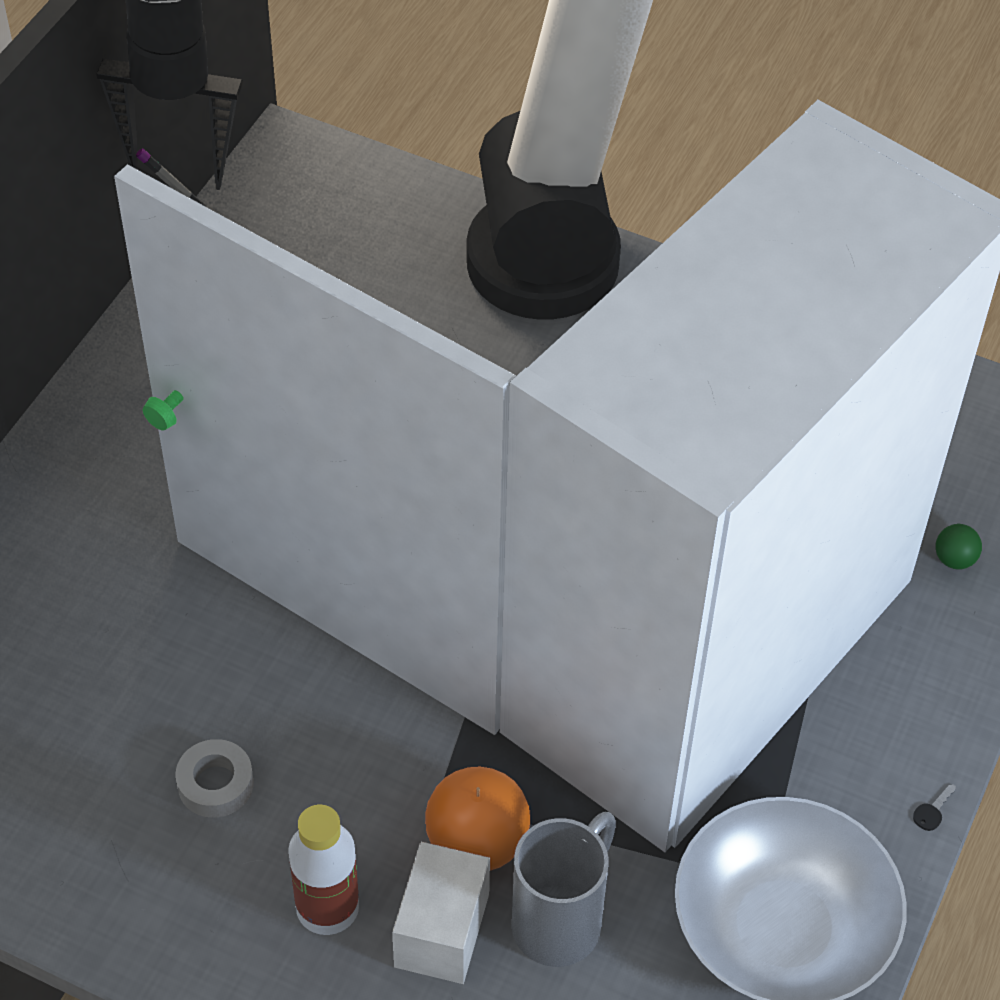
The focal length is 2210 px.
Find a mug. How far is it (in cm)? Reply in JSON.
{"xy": [561, 873], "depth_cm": 166.6}
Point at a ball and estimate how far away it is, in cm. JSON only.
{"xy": [958, 546], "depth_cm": 184.2}
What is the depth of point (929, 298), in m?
1.47
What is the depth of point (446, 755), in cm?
175.4
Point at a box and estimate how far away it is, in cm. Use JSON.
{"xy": [441, 912], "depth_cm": 160.6}
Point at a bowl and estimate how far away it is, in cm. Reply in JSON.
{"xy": [790, 901], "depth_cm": 167.7}
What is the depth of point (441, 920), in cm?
160.2
